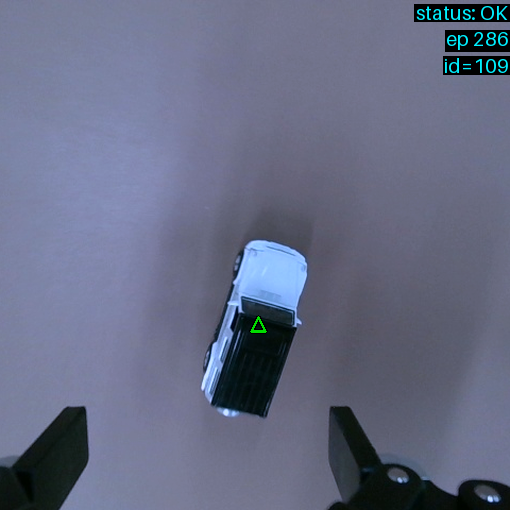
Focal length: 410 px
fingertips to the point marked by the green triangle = 1.0in right, 0.3in up and 4.8in forward.
